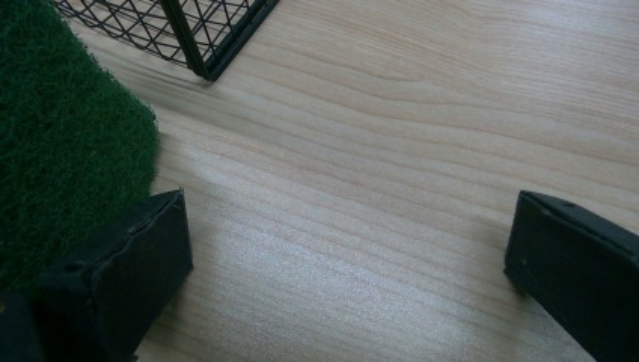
Quick check: how far is the spot at pixel (333, 95) from the spot at pixel (149, 104) in millimetres? Return JSON.
Answer:
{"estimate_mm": 70}
Quick check: how far is the spot at pixel (146, 246) from the spot at pixel (140, 125) in millimetres? Return JSON.
Answer:
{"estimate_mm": 54}
Quick check: how far is the spot at pixel (452, 71) from the spot at pixel (495, 251) in millimetres? Return JSON.
Answer:
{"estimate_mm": 72}
Distance of the spot at pixel (452, 71) from the lens in millimetres? Return JSON.
Answer:
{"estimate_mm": 129}
camera to the spot at pixel (140, 125) distance pls
Give it in millimetres. Return JSON.
Answer:
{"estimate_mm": 103}
How far from the camera would you say the spot at pixel (558, 266) is in millimetres? Return JSON.
Answer:
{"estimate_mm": 69}
